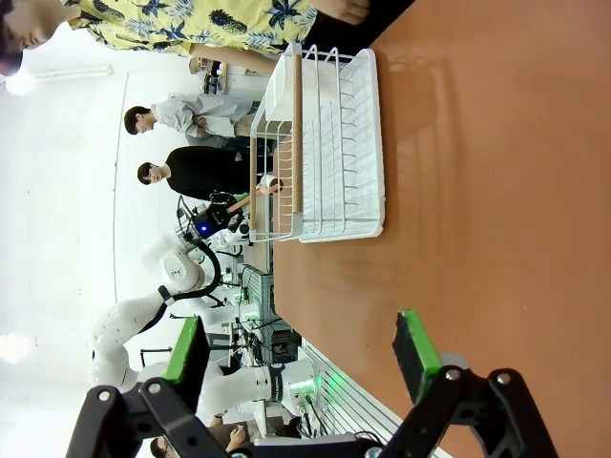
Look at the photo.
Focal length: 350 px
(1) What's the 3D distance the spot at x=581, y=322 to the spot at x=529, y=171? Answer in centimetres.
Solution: 14.1 centimetres.
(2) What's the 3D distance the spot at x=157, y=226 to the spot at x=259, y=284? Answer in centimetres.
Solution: 236.3 centimetres.
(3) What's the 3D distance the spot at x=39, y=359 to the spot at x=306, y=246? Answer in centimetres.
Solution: 462.0 centimetres.
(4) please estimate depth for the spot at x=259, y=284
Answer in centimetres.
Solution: 231.6 centimetres.
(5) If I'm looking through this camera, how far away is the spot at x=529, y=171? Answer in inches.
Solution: 10.4 inches.
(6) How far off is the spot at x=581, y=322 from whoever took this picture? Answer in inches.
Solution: 8.2 inches.
